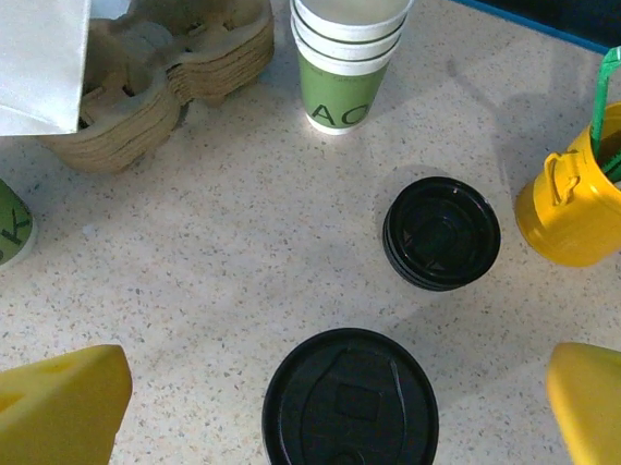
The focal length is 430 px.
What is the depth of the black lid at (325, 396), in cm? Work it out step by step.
True size: about 8.3 cm
Edges: (266, 396), (434, 396)
Size in the image = 434 - 266 = 168 px
Depth = focal length * true size / size in the image = 430 * 8.3 / 168 = 21.2 cm
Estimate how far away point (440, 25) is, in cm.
48.9
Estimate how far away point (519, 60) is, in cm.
47.5
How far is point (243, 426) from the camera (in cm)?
30.2
